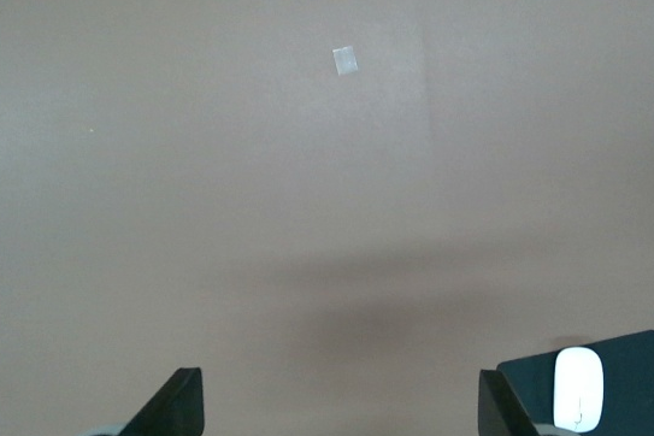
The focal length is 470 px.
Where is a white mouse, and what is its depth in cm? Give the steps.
Position in the image: (577, 364)
Endpoints: (554, 390), (602, 390)
Apparent size = 602 - 554 = 48 px
Actual size ≈ 5.7 cm
Depth = focal length × actual size / apparent size = 470 × 5.7 / 48 = 55.8 cm
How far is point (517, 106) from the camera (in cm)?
55.2
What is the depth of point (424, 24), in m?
0.545
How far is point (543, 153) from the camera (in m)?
0.556
